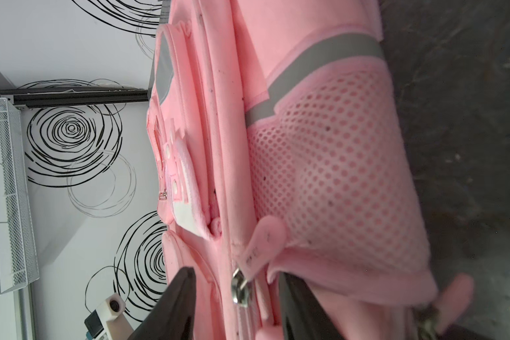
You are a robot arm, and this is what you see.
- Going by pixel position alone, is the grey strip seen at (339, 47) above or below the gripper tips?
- above
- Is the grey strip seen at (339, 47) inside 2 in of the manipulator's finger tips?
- no
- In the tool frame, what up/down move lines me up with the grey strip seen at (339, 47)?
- 3.3 in up
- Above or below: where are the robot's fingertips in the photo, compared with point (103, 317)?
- above
